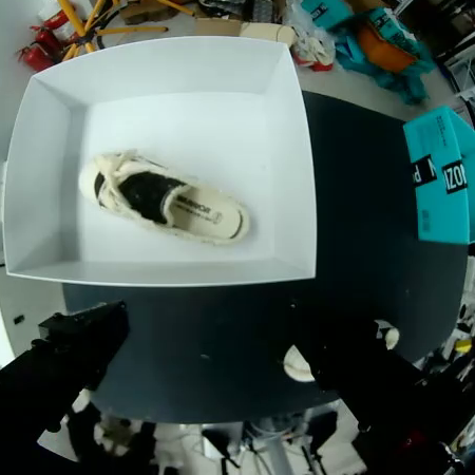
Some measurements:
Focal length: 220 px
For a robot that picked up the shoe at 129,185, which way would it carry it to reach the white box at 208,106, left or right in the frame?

right

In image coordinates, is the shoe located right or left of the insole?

left

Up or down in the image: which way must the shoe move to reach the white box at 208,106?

up

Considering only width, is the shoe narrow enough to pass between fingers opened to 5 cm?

no

